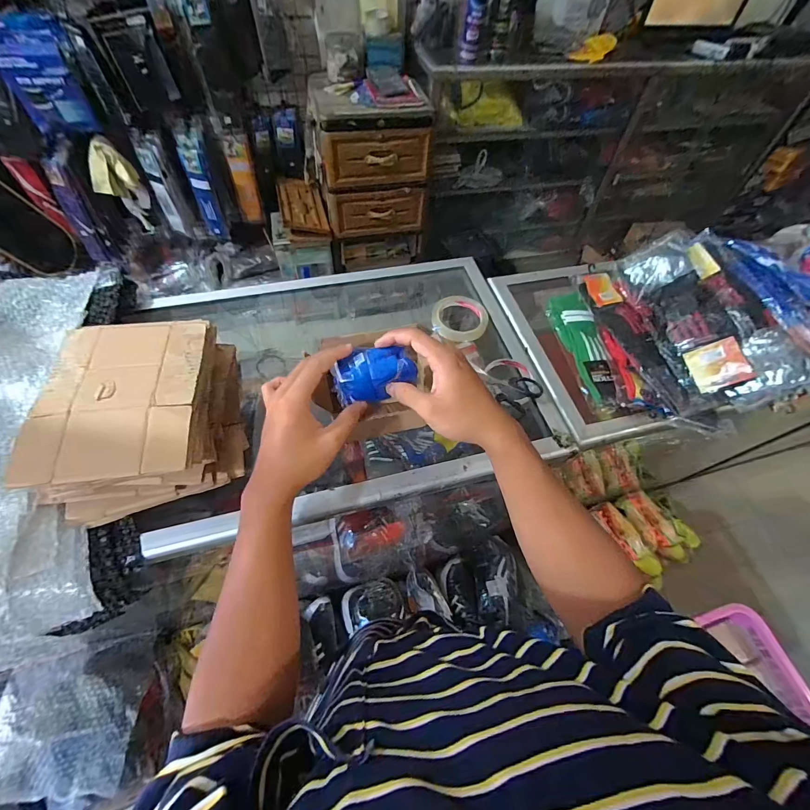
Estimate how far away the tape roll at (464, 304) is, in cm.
65.3
